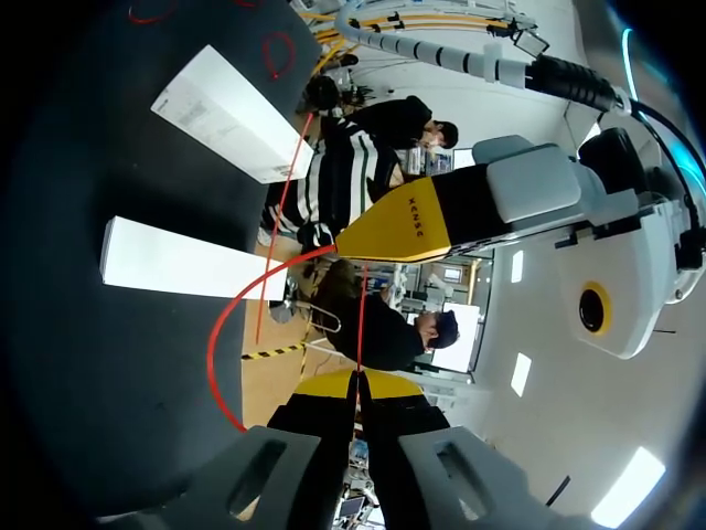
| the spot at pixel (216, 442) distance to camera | 0.32 m. |
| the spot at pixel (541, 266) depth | 2.76 m. |
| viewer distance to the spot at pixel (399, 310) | 2.01 m. |
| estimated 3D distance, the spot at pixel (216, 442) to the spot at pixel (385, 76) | 3.04 m. |
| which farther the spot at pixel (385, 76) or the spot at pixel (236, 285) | The spot at pixel (385, 76). |
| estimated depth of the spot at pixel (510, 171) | 0.06 m. |
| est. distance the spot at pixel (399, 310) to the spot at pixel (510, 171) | 2.01 m. |
